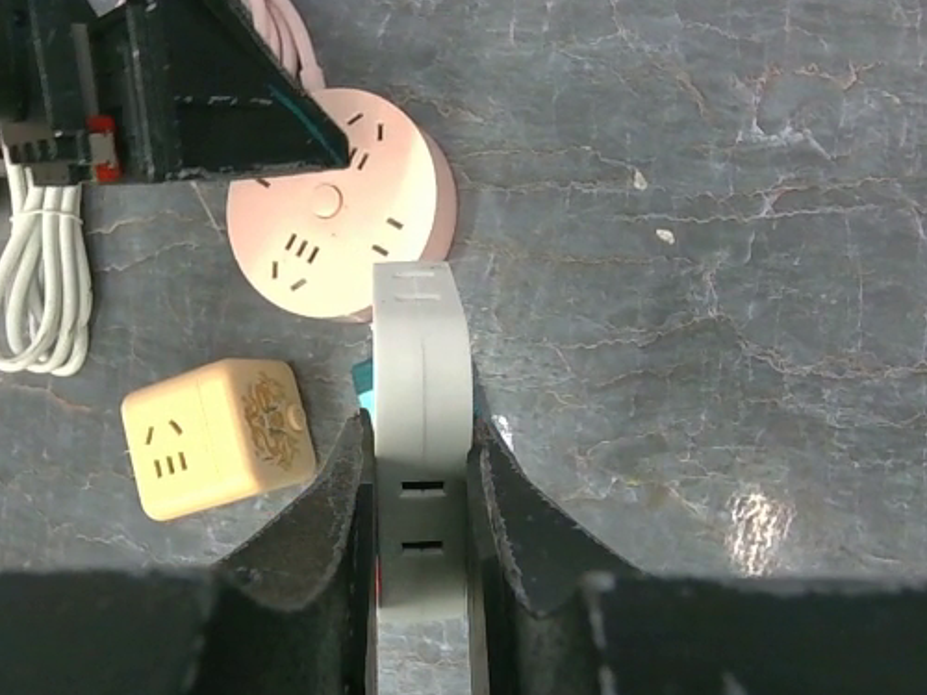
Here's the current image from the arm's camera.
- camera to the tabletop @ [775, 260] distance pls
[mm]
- Roughly 284 millimetres.
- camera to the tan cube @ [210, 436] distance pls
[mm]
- Roughly 292 millimetres.
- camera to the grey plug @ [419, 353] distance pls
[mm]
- Roughly 121 millimetres.
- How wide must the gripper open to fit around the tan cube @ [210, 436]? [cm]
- Around 7.5 centimetres, I'd say.
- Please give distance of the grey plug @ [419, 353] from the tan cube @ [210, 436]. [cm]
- Approximately 19.7 centimetres.
